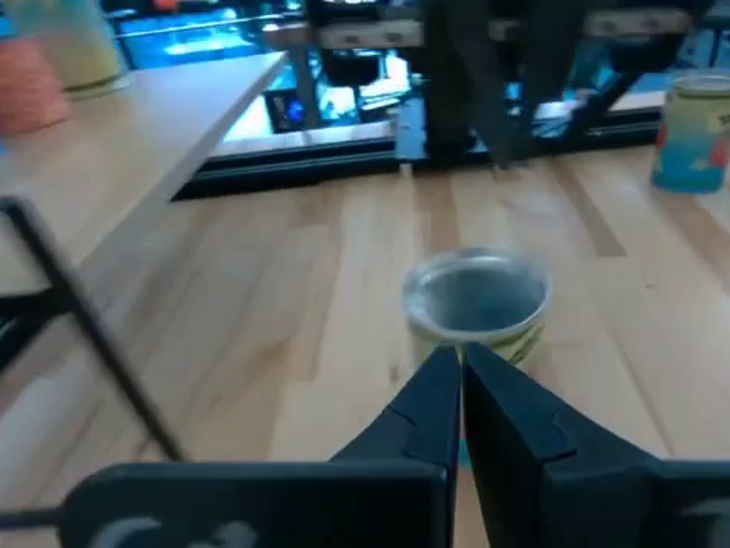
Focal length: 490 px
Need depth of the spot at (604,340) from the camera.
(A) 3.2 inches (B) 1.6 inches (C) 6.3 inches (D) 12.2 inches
D
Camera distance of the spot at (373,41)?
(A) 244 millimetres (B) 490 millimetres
A
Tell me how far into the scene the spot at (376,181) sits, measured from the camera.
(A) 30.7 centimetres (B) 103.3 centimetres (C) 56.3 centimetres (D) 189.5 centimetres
C
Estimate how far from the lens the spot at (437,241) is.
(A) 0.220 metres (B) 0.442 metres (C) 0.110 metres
B
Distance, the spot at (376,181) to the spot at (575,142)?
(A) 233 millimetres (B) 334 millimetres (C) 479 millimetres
A
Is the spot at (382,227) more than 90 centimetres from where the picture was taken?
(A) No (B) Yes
A
